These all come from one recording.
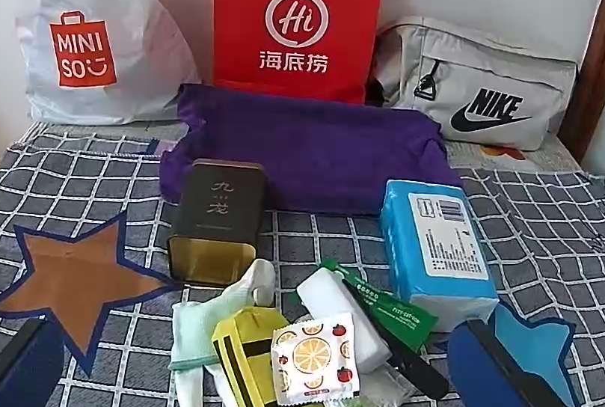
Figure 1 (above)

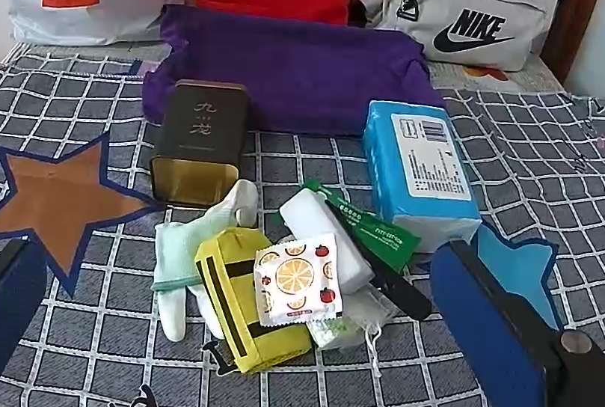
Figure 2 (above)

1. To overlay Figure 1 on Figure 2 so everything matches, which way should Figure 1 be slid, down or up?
Up.
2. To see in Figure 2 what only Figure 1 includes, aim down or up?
Up.
